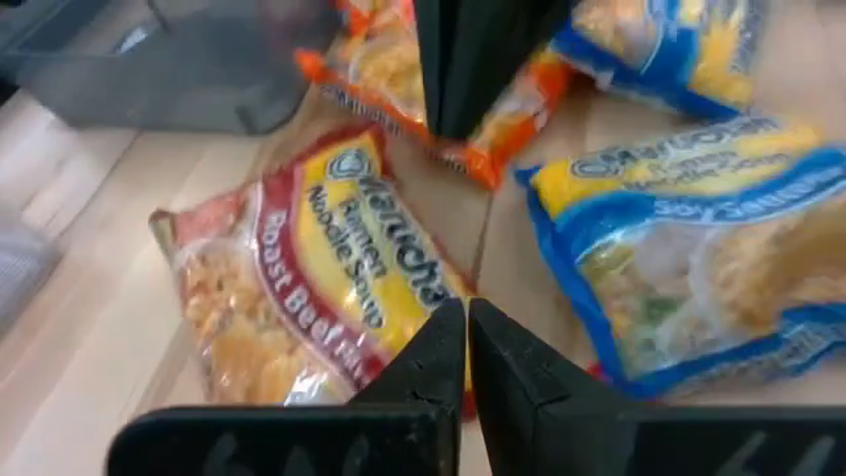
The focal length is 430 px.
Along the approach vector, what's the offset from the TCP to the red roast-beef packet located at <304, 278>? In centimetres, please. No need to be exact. roughly 5cm
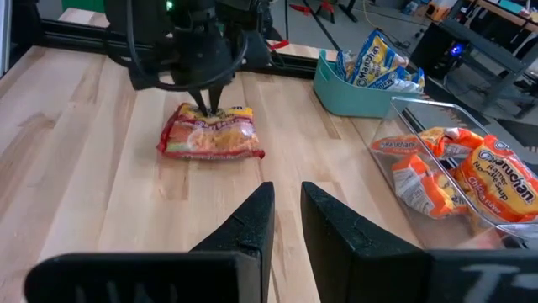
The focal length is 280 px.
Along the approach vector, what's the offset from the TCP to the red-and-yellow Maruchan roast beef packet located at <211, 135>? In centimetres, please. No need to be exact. roughly 26cm
